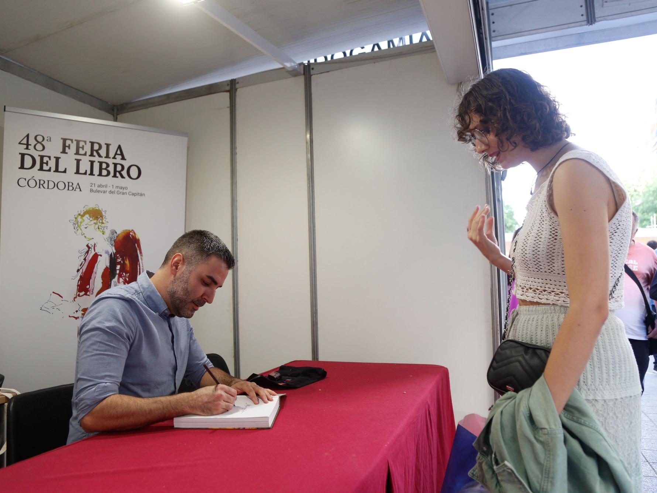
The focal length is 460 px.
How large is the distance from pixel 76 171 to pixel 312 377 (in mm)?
2606

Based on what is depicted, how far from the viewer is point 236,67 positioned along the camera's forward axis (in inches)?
157

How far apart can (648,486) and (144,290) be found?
9.63 ft

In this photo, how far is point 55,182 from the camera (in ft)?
11.3

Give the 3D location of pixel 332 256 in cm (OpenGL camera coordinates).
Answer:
(3, -8, -363)

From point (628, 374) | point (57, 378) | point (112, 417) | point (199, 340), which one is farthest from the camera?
point (199, 340)

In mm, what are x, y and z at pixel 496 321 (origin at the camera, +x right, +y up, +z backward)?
(1134, -506, -3176)

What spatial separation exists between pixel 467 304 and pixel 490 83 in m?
2.26

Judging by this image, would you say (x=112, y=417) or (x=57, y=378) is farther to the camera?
(x=57, y=378)

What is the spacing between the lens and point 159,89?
4.29 meters

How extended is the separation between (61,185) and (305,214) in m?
1.87

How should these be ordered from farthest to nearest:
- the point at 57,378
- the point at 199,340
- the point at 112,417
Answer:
the point at 199,340
the point at 57,378
the point at 112,417

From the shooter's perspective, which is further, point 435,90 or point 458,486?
point 435,90

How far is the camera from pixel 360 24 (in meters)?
3.43

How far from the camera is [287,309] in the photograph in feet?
12.3

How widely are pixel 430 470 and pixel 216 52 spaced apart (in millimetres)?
3332

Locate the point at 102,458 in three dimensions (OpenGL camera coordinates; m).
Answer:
(-0.58, -0.55, -1.18)

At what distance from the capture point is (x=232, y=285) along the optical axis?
392 centimetres

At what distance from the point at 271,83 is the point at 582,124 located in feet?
7.76

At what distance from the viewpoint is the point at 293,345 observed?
3726 millimetres

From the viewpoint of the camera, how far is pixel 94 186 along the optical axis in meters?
3.60

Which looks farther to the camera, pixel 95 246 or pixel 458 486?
pixel 95 246

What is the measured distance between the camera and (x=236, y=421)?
1.39m
